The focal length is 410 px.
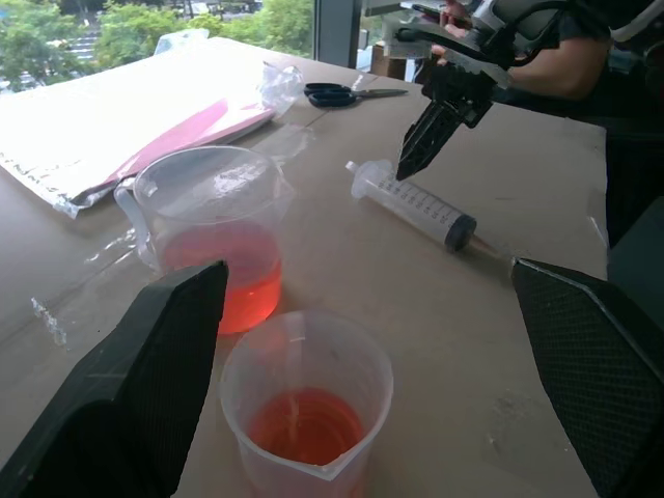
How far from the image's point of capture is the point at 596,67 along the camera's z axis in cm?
78.5

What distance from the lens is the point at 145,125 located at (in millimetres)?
516

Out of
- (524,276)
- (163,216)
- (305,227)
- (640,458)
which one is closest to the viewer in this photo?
(640,458)

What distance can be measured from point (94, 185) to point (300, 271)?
0.232 meters

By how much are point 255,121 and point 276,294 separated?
1.017 feet

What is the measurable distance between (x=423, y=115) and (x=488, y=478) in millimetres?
272

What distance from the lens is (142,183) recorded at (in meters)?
0.259

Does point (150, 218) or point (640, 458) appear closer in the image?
point (640, 458)

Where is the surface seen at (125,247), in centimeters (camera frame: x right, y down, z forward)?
(-18.4, -0.7, 35.8)

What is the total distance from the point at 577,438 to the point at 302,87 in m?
0.585

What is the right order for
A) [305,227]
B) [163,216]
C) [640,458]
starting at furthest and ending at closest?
1. [305,227]
2. [163,216]
3. [640,458]

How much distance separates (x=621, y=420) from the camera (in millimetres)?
64

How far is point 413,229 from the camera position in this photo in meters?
0.408

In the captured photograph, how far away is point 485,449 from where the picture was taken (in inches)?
9.57

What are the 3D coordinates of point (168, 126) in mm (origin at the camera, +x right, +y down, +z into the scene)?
(-211, -162, 514)

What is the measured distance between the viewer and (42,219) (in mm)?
382

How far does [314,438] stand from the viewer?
22.3cm

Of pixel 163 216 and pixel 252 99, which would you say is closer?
pixel 163 216

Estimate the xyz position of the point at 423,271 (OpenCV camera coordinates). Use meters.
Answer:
(0.075, 0.014, 0.365)

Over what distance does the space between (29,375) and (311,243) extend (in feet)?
0.754

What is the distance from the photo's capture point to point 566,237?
0.408 meters

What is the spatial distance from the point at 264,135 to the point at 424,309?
347 millimetres

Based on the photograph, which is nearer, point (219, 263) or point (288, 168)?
point (219, 263)
